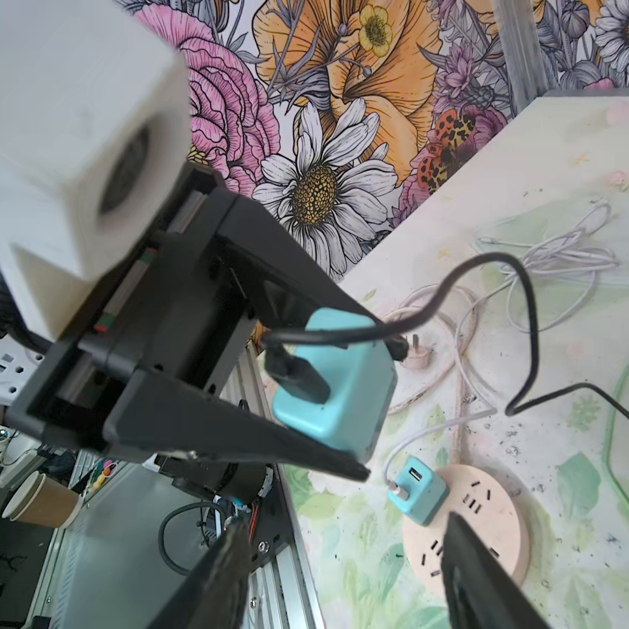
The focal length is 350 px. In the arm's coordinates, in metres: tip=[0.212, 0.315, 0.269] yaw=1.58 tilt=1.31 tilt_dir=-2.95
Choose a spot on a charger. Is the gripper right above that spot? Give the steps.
Charger: at (338, 415)
Spot straight below the gripper: below the image
Offset right in the image: about 0.004 m
Offset up in the image: about 0.028 m
Image right, in the arm's axes = (cos(yaw), sin(yaw)) = (cos(1.58), sin(1.58)) = (-0.009, 1.000)
Image up, in the arm's axes = (-sin(yaw), cos(yaw)) = (-1.000, -0.009)
Move = offset right * image right + offset up * image up = 0.004 * (-0.009, 1.000) + 0.028 * (-1.000, -0.009) = (-0.028, 0.004) m
Target = tip + move = (0.212, 0.315) + (-0.028, 0.004) = (0.184, 0.319) m
Distance to move = sqrt((-0.028)^2 + 0.004^2) = 0.028 m
Lined up (within 0.02 m)? 0.028 >= 0.02, so no
